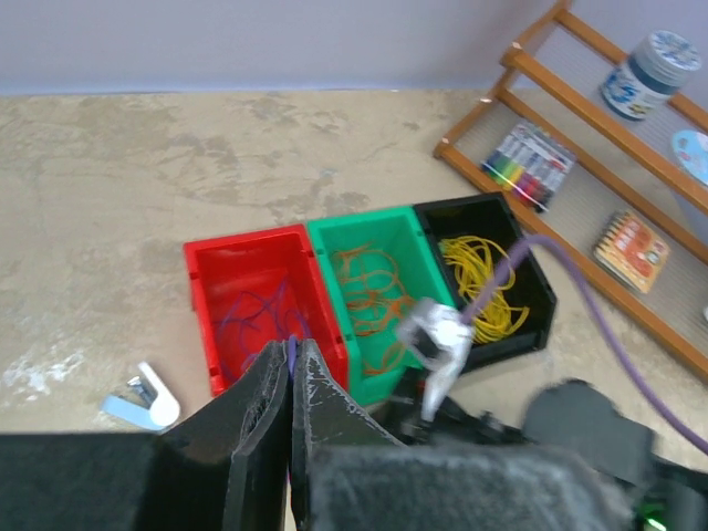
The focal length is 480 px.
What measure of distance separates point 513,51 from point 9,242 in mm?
581

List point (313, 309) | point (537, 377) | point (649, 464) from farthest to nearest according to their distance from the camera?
point (537, 377) → point (313, 309) → point (649, 464)

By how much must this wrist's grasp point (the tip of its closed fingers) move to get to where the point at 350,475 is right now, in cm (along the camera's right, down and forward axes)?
(1.9, -1.3, -11.6)

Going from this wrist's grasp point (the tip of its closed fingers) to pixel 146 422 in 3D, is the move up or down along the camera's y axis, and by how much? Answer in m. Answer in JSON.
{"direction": "down", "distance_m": 0.112}

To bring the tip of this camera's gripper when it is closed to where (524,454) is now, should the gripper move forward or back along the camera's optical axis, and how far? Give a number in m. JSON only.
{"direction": "back", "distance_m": 0.113}

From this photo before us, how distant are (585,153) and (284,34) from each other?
0.46 metres

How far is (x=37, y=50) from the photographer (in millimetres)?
508

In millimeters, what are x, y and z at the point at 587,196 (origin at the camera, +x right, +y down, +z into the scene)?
(330, -98, 697)

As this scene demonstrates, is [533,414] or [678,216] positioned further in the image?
[678,216]

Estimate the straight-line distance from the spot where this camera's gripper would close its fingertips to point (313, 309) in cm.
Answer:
31.9

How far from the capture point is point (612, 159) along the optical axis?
750 mm

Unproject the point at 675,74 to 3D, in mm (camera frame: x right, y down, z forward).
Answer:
(327, -195, 509)

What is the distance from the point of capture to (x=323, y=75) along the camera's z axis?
0.66 meters

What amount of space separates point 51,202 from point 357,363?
1.212ft

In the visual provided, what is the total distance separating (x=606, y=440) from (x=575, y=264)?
40.2 centimetres

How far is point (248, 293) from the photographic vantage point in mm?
505

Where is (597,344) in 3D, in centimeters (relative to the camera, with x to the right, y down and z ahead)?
(30.0, 9.8, 60.6)

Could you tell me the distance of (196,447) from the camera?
0.07 metres

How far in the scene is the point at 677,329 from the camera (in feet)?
2.08

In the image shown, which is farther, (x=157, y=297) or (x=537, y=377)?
(x=537, y=377)

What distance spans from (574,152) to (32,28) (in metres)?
0.71

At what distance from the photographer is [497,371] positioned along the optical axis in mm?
551

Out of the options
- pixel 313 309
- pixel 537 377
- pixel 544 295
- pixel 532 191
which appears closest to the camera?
pixel 313 309

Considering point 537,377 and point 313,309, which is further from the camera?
point 537,377

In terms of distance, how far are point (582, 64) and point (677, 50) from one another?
10.2cm

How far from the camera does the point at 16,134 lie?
511 mm

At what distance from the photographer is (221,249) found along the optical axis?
0.44m
